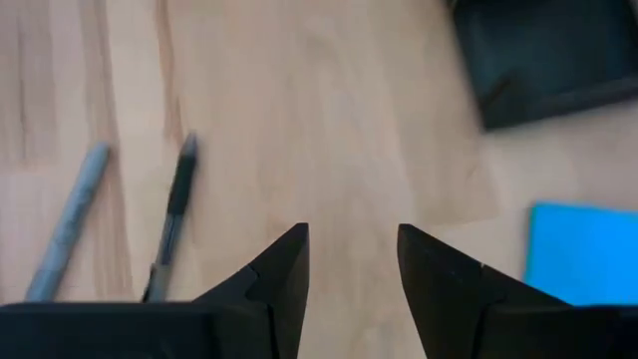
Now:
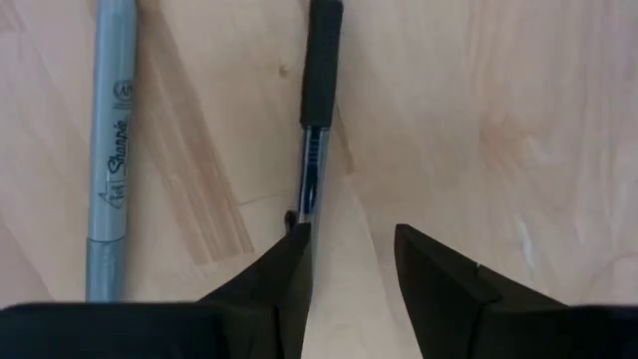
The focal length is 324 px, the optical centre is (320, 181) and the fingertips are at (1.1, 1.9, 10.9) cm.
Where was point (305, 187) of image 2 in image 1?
[165, 246]
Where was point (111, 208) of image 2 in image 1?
[59, 250]
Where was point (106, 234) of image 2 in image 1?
[51, 265]
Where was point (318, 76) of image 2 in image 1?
[180, 189]
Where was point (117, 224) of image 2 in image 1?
[60, 261]
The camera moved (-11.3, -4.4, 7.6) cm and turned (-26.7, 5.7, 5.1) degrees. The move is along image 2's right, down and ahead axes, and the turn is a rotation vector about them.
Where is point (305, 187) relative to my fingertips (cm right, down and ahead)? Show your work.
Same point in image 1: (165, 246)
Lens distortion: small
Without the rotation = (165, 246) rotated by (26.7, -5.7, -5.1) degrees = (122, 108)
Shift in x = 122 - 305 = -183 px
Pixels from centre = 122 - 320 = -198 px
Depth = (focal length * move right - pixels from centre * move ahead) / shift = (324 * (-11.3) - (-198) * 7.6) / (-183) = (-3661.2 - (-1504.8)) / (-183) = -2156.4 / (-183) = 11.8 cm
Right of the camera = (x - centre x) * depth / focal length = (305 - 320) * 11.8 / 324 = -0.5 cm
Down from the camera = (y - centre y) * depth / focal length = (187 - 181) * 11.8 / 324 = 0.2 cm
From the fingertips = (right, down, depth) - fingertips = (-0.5, 0.2, 11.8) - (1.1, 1.9, 10.9) = (-1.6, -1.7, 0.9) cm
Would closing now pinch that exact spot? maybe
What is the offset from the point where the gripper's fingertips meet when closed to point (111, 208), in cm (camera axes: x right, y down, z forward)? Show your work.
Same point in image 1: (59, 250)
Lens distortion: small
Without the rotation = (59, 250) rotated by (26.7, -5.7, -5.1) degrees = (4, 122)
Shift in x = 4 - 111 = -107 px
Pixels from centre = 4 - 320 = -316 px
Depth = (focal length * move right - pixels from centre * move ahead) / shift = (324 * (-11.3) - (-316) * 7.6) / (-107) = (-3661.2 - (-2401.6)) / (-107) = -1259.6 / (-107) = 11.8 cm
Right of the camera = (x - centre x) * depth / focal length = (111 - 320) * 11.8 / 324 = -7.6 cm
Down from the camera = (y - centre y) * depth / focal length = (208 - 181) * 11.8 / 324 = 1.0 cm
From the fingertips = (right, down, depth) - fingertips = (-7.6, 1.0, 11.8) - (1.1, 1.9, 10.9) = (-8.7, -0.9, 0.9) cm
Would closing now pinch that exact spot? no
